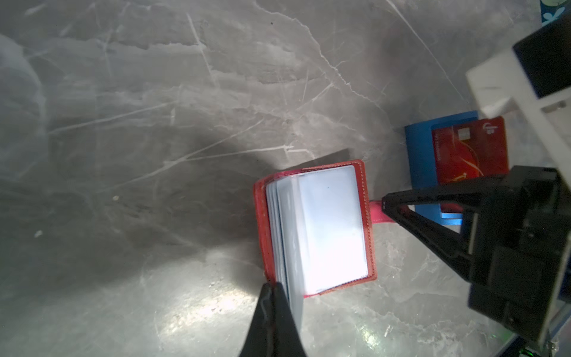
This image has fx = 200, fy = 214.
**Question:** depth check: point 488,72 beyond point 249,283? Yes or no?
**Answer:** no

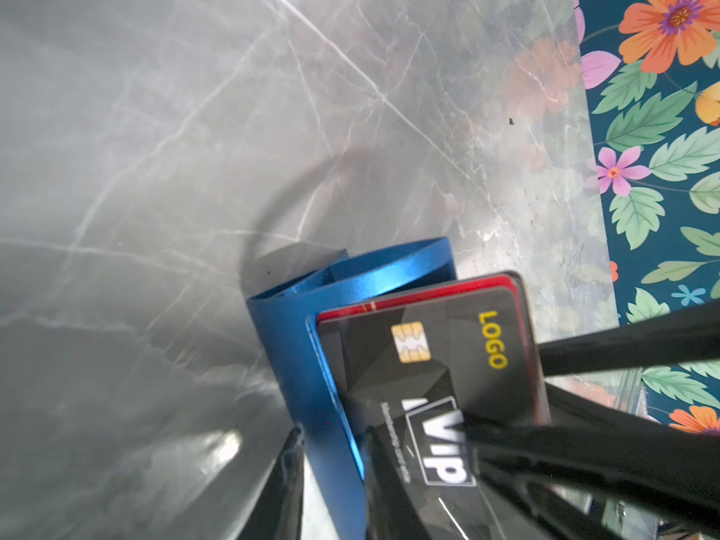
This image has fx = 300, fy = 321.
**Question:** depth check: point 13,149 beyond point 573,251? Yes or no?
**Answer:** no

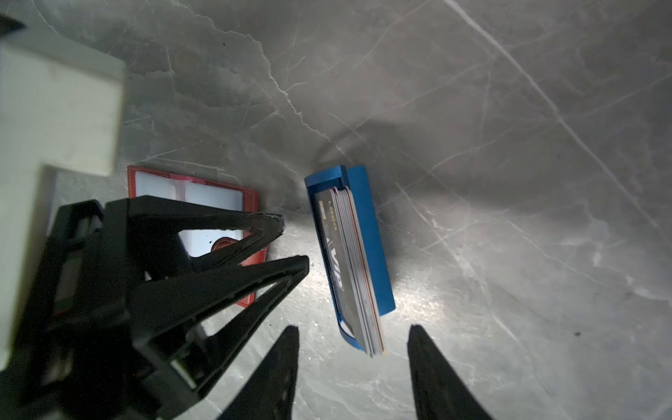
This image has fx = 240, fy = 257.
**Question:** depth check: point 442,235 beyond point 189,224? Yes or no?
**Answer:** yes

